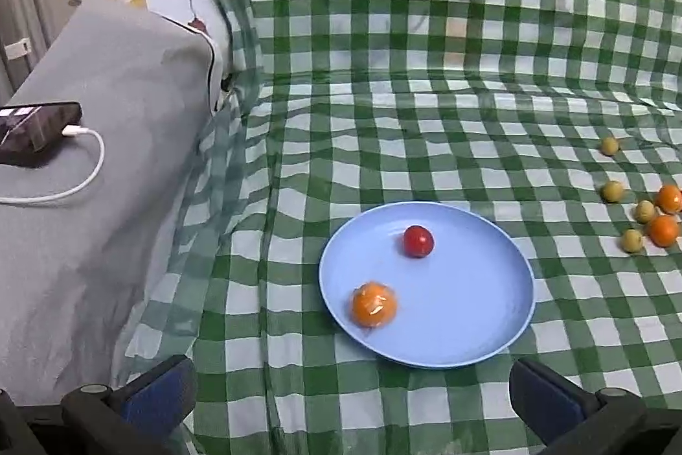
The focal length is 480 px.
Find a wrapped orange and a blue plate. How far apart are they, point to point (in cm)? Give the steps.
Wrapped orange: at (374, 304), depth ≈ 39.3 cm
Blue plate: at (489, 324), depth ≈ 41.2 cm
Offset across the image ≈ 10.6 cm
Depth offset = 41.2 - 39.3 = 1.9 cm
Total distance = √(offset across the image² + depth offset²) = √(10.6² + 1.9²) = 10.8 cm
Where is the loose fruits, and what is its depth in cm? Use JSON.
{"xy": [664, 231], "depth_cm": 48.3}
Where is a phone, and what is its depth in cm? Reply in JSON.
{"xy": [7, 133], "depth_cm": 32.0}
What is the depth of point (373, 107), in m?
0.666
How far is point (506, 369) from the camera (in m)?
0.382
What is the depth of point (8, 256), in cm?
26.5
